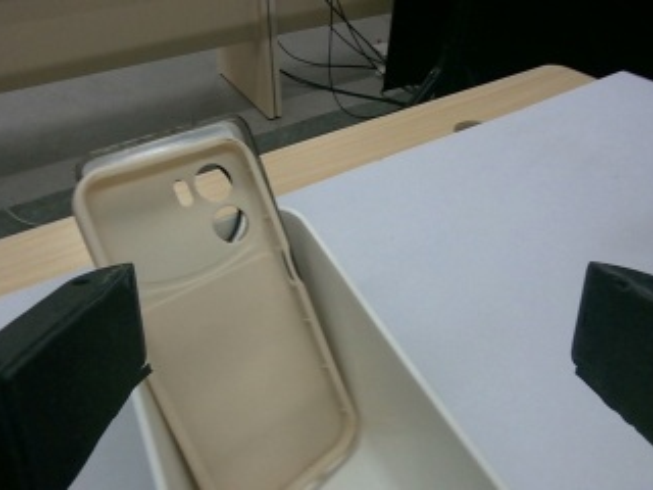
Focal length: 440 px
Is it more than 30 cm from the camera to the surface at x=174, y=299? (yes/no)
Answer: no
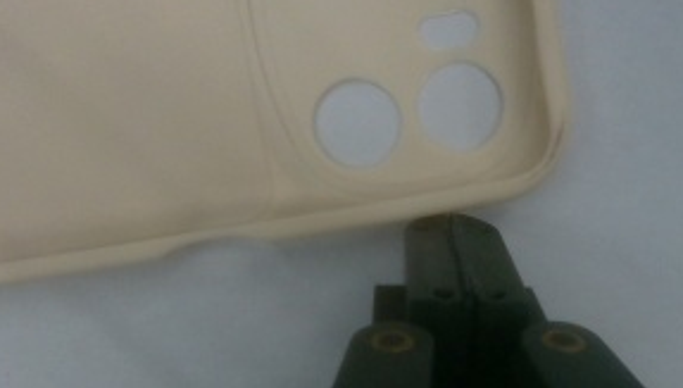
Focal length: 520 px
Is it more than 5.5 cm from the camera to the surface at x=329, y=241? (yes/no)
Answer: yes
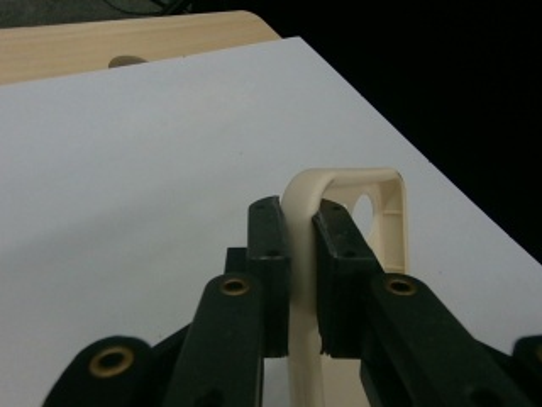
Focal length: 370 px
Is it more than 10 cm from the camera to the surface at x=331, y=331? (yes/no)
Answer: no
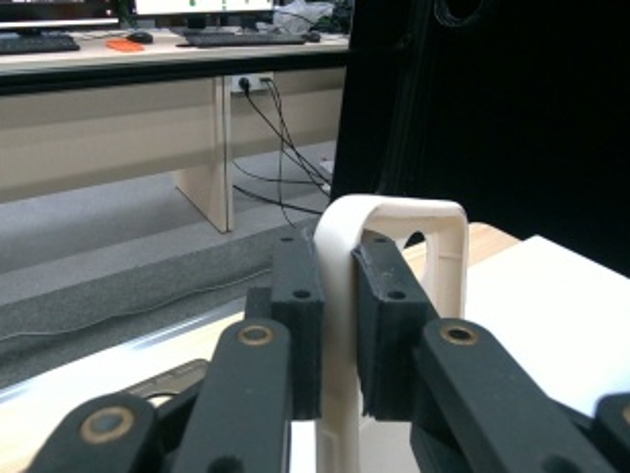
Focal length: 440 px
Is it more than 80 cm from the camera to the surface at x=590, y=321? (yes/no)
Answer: no
